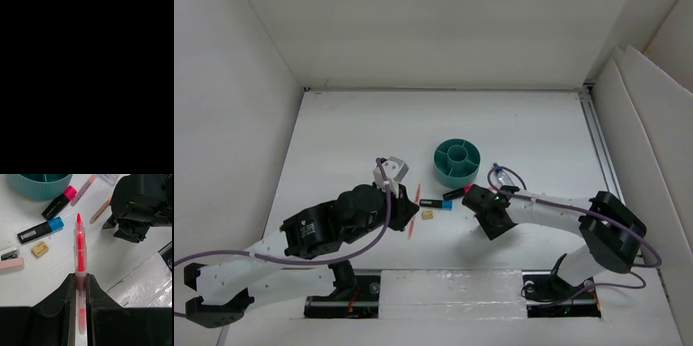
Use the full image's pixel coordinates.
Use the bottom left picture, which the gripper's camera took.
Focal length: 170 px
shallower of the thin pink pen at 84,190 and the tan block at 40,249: tan block
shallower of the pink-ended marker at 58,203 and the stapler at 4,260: stapler
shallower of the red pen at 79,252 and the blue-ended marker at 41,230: red pen
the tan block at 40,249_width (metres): 0.025
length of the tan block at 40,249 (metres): 0.036
